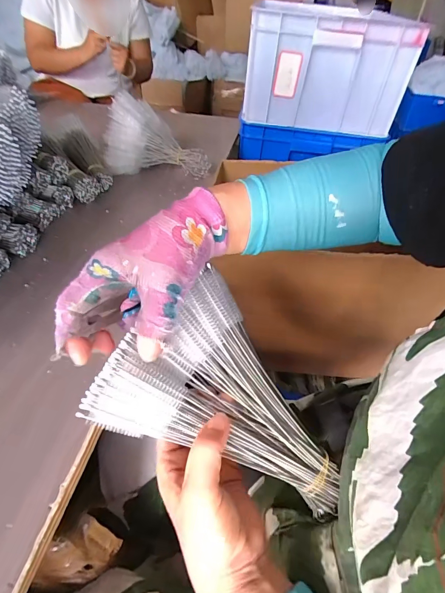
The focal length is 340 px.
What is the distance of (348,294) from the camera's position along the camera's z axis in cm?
67.5

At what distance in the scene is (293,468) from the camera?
282 millimetres

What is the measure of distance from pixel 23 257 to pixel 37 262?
0.075ft

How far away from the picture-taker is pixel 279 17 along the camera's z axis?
76.4 cm

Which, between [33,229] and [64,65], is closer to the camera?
[33,229]

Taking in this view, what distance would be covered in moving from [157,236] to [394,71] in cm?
86.7

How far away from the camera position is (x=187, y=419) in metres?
0.245

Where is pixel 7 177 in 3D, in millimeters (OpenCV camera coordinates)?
(-281, -156, 443)

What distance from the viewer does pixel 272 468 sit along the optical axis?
277 millimetres

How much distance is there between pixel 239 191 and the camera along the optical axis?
264 mm

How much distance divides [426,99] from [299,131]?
1730mm

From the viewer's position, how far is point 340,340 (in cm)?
73.9

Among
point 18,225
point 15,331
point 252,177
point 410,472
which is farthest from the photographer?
point 18,225

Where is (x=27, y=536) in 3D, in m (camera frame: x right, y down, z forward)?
(-0.145, 0.179, 0.253)

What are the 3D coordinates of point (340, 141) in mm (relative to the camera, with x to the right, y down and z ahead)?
(313, -413, 901)

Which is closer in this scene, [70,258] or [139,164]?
[70,258]

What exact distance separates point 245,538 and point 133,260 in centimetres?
19.9

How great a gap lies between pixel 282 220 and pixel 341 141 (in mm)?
759

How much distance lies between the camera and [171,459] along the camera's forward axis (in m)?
0.260

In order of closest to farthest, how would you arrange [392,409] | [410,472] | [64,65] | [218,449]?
[410,472]
[392,409]
[218,449]
[64,65]

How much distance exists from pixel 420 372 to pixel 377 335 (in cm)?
54.6

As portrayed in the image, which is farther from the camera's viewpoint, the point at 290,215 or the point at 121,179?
the point at 121,179

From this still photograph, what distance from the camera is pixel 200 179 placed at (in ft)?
2.406
